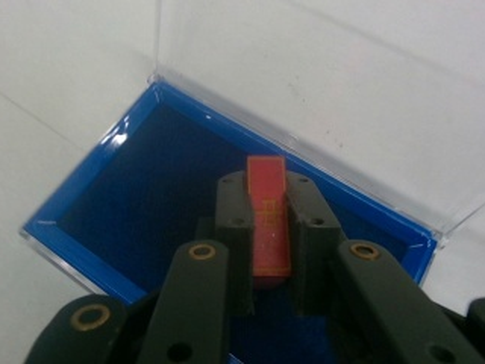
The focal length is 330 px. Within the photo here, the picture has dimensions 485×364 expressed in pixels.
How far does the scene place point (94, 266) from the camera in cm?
11.7

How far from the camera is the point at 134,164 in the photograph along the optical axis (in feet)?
0.43

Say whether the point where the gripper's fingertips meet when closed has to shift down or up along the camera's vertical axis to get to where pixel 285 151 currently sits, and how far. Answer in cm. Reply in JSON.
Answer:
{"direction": "up", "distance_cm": 1.9}

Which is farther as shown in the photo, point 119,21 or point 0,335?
point 119,21

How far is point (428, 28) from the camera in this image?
0.19 metres

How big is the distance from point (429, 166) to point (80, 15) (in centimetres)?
20.0

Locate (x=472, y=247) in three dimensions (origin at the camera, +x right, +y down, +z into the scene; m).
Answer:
(0.096, 0.028, 0.140)

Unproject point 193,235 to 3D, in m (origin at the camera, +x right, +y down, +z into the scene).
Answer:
(-0.018, 0.020, 0.122)

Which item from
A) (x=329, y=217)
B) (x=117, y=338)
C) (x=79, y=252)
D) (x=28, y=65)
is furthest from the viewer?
(x=28, y=65)

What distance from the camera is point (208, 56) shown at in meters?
0.17

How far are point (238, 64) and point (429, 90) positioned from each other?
0.10 metres

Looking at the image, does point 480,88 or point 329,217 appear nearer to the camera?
point 329,217

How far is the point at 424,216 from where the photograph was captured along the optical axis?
0.14 metres

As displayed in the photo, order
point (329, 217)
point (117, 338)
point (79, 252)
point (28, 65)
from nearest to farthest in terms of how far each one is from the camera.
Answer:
point (117, 338) < point (329, 217) < point (79, 252) < point (28, 65)

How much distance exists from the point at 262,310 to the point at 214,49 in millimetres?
133

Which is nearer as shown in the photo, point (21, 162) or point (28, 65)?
point (21, 162)

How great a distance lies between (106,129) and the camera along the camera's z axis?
0.511 feet

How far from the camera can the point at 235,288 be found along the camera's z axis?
0.08m

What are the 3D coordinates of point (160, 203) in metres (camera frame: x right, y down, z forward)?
(-0.032, 0.008, 0.127)

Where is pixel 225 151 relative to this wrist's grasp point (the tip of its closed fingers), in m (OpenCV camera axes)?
(-0.013, -0.019, 0.024)

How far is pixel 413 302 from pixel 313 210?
0.03 metres

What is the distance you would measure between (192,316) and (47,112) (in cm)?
14.8

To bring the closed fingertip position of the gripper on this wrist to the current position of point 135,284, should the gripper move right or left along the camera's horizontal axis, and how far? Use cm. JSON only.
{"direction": "left", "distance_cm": 4.3}

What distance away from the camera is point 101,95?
163 mm

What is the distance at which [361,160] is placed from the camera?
0.15 meters

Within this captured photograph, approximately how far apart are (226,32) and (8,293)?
0.529ft

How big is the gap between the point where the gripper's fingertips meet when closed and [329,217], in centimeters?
3.6
